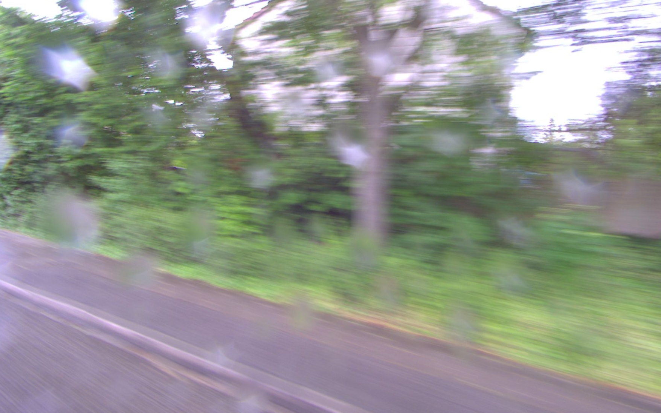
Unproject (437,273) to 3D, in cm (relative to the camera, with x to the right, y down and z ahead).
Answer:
(180, 110, 628)

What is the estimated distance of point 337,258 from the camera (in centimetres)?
556

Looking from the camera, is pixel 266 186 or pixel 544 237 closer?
pixel 544 237

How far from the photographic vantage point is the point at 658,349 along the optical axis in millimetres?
4694

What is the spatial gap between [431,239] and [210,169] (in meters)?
4.86

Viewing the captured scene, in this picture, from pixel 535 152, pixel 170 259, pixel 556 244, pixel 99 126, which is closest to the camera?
pixel 556 244

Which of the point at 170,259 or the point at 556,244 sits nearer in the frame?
the point at 556,244

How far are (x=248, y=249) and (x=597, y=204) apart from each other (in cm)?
653

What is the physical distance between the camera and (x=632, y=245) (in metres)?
6.78

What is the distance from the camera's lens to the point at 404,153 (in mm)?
5619

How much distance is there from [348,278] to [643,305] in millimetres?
3721

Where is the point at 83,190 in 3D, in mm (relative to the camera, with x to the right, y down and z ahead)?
(-6862, -418, 10246)

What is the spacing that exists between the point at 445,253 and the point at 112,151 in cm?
824

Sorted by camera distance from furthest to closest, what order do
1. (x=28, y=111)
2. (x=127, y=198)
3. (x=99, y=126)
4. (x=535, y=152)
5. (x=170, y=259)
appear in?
(x=28, y=111) > (x=99, y=126) > (x=127, y=198) > (x=170, y=259) > (x=535, y=152)

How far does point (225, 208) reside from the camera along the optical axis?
754 centimetres

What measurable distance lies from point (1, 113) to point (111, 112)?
2607mm

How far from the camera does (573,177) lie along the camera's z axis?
624cm

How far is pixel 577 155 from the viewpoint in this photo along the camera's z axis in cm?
795

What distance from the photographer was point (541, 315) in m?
5.33

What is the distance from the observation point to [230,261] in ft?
23.0

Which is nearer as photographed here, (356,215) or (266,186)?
(266,186)

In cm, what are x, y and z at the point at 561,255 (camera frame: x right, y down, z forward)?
(321, 66, 521)

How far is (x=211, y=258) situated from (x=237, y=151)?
2.31 metres
